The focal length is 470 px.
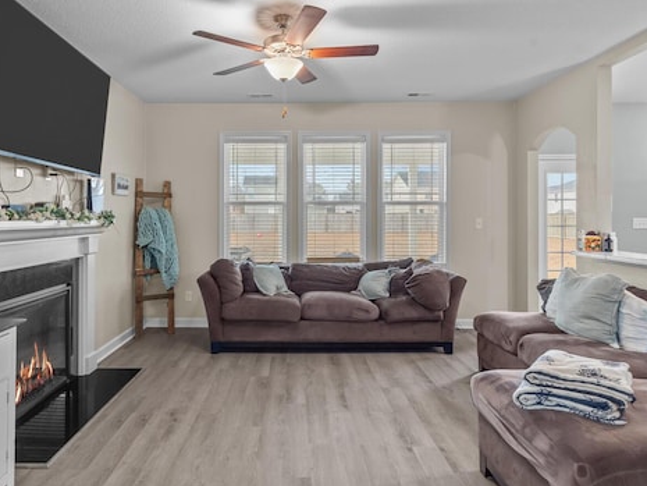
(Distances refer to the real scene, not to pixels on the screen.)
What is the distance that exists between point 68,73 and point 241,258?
2840 mm

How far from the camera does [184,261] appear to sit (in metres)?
5.66

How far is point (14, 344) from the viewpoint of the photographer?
2.26 meters

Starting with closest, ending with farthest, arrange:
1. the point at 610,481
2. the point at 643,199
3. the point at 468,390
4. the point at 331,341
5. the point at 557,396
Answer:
the point at 610,481 < the point at 557,396 < the point at 468,390 < the point at 331,341 < the point at 643,199

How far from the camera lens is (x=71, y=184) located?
12.7 feet

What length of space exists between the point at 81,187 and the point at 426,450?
345 centimetres

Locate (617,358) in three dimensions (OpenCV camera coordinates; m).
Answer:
(1.75, 0.69, 2.79)

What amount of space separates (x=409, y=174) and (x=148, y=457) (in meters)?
4.18

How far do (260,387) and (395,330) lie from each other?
5.11 feet

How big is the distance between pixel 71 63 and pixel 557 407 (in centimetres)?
369

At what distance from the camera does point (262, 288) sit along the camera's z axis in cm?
479

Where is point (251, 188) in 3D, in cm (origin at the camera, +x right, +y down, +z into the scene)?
(-89, -67, 567)

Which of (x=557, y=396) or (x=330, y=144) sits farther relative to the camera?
(x=330, y=144)

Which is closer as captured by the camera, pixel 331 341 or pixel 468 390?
pixel 468 390

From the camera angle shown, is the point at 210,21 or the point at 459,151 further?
the point at 459,151

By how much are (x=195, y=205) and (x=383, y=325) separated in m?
2.70

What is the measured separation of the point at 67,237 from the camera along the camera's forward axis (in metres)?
3.60

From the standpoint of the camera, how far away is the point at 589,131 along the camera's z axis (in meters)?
4.11

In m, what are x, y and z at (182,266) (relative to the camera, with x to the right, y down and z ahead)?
(-1.71, 0.28, 5.66)

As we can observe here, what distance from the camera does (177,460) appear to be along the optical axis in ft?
8.43

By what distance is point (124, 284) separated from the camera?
5.06 m

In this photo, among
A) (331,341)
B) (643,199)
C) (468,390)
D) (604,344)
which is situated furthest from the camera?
(643,199)

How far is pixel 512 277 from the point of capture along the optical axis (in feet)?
18.7
